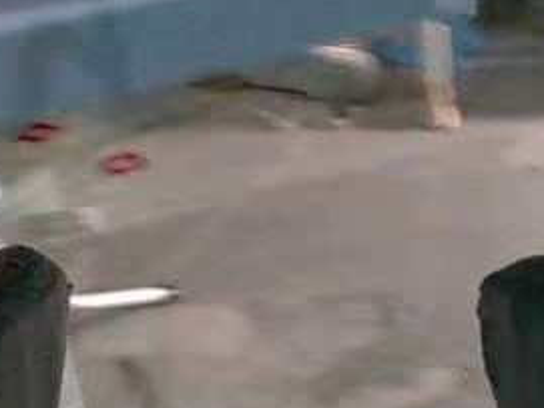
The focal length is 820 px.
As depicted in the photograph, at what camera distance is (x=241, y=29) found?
14.46 inches

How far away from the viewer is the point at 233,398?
1.069 metres

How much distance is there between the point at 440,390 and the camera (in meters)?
1.061

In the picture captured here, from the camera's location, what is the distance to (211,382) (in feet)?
3.595

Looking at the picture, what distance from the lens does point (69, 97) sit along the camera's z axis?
0.350 meters

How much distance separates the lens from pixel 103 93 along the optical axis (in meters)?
0.355

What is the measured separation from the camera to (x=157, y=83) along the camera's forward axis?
1.185 feet

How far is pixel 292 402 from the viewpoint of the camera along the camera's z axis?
1057 millimetres

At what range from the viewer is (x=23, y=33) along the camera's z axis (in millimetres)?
333
